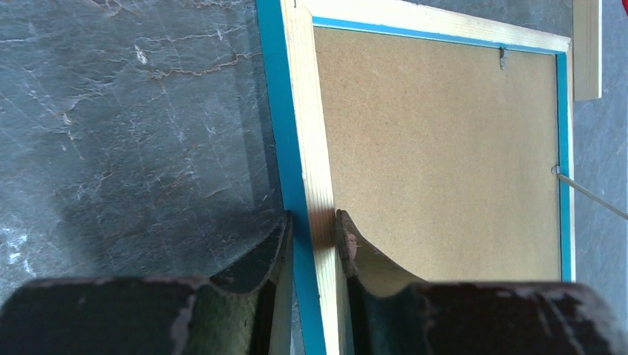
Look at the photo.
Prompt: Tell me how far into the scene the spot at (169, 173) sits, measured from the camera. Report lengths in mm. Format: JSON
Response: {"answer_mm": 122}

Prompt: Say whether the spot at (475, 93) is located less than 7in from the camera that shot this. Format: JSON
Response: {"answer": false}

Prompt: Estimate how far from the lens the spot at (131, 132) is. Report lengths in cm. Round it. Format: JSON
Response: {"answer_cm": 11}

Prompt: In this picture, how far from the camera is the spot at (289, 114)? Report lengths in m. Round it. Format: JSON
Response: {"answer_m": 0.14}

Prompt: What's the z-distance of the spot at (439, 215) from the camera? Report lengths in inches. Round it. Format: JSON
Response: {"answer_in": 8}

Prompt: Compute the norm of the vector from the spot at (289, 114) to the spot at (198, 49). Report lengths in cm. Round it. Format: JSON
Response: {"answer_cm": 4}

